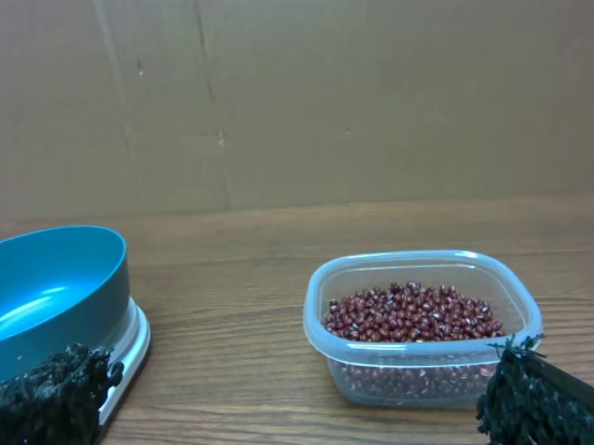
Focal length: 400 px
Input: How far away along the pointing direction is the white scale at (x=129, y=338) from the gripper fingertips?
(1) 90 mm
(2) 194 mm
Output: (2) 194 mm
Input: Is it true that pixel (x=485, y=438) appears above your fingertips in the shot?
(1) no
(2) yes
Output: (1) no
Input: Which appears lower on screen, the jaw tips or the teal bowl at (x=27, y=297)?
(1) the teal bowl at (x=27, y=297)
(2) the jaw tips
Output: (2) the jaw tips
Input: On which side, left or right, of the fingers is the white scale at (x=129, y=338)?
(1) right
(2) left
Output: (2) left
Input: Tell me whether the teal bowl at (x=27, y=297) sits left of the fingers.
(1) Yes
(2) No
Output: (1) Yes
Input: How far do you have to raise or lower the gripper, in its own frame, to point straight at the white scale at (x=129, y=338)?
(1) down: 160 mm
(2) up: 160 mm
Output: (1) down: 160 mm
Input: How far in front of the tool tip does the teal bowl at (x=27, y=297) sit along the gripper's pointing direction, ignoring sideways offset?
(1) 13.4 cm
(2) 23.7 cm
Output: (2) 23.7 cm
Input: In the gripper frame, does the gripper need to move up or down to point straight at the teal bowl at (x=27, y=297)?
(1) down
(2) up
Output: (1) down
